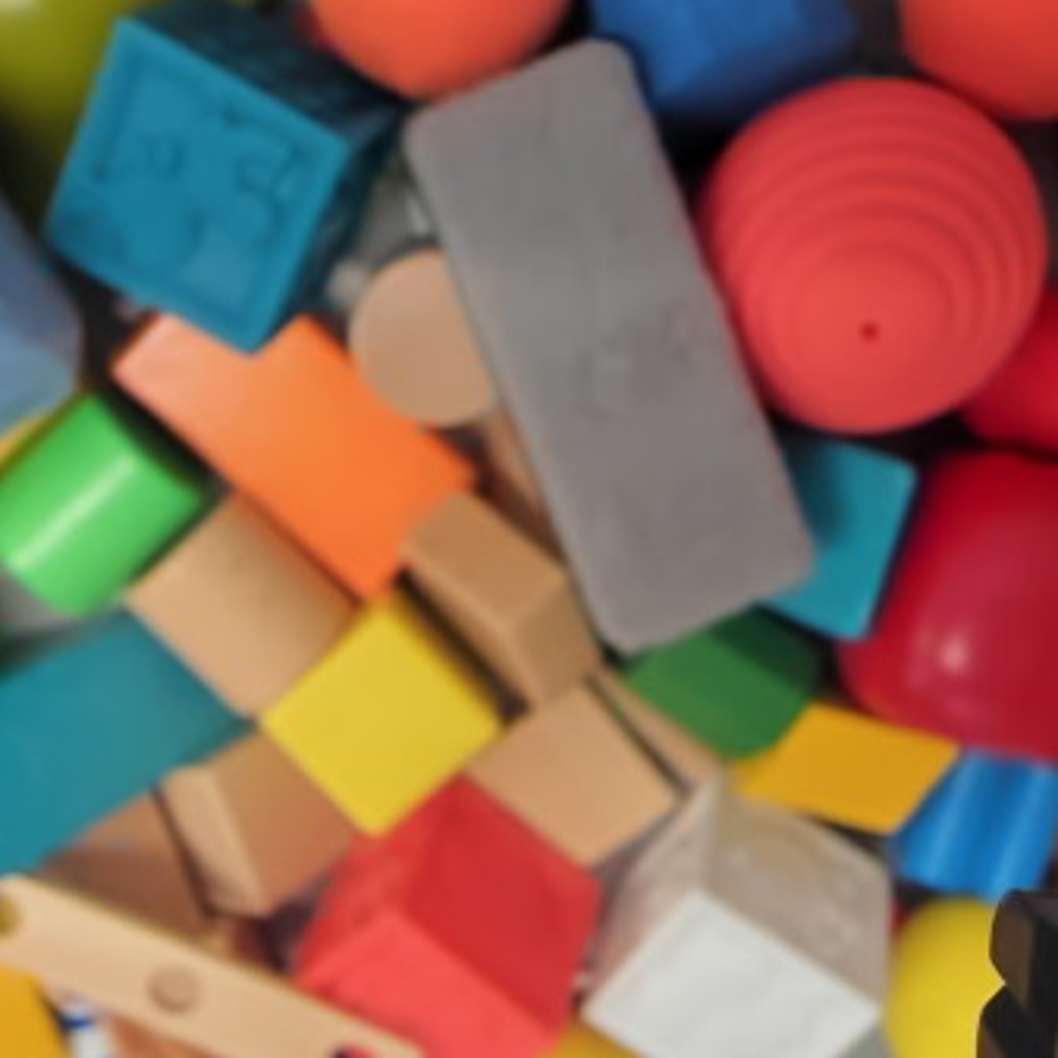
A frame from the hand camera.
In this image, is the red block seen at 450,930 narrower than 120 mm? Reply YES or NO. -> YES.
